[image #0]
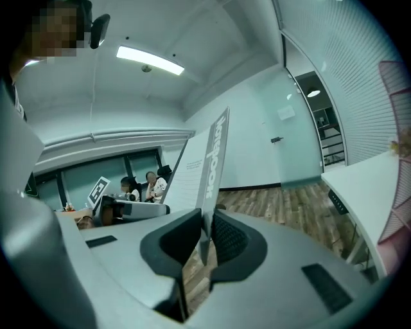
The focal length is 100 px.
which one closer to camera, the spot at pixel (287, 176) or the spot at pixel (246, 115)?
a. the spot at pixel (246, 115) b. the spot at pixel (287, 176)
b.

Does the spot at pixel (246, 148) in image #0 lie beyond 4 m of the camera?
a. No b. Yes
a.

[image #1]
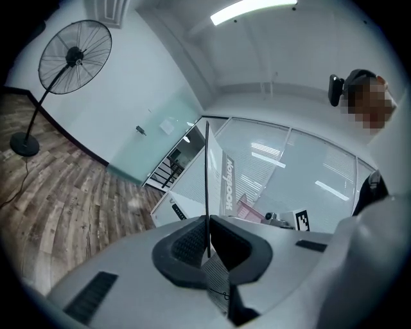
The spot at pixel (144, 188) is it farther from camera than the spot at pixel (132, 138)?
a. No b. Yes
b.

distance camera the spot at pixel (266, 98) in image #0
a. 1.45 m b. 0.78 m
a.

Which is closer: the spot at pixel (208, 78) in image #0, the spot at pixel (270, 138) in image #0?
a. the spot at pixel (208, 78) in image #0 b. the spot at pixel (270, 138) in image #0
b.

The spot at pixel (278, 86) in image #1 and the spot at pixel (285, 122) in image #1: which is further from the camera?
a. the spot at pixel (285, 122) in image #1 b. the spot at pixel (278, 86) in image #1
b.

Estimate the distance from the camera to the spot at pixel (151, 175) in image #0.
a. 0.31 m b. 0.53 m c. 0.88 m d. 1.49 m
d.

